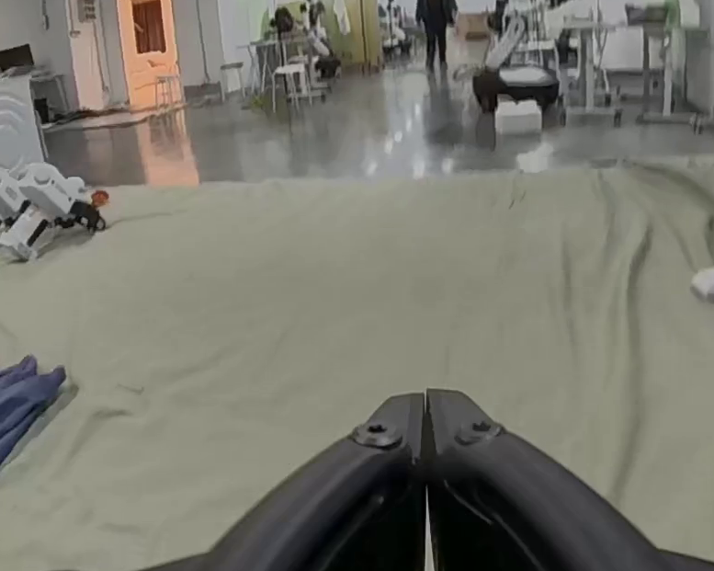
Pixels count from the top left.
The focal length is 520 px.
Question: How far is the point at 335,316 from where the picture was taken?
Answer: 67 cm

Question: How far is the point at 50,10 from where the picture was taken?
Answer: 636 cm

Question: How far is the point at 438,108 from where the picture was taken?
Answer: 446 cm

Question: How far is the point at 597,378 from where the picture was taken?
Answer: 48 cm

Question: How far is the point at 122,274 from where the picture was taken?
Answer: 86 cm

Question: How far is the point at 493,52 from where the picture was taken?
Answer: 385 cm

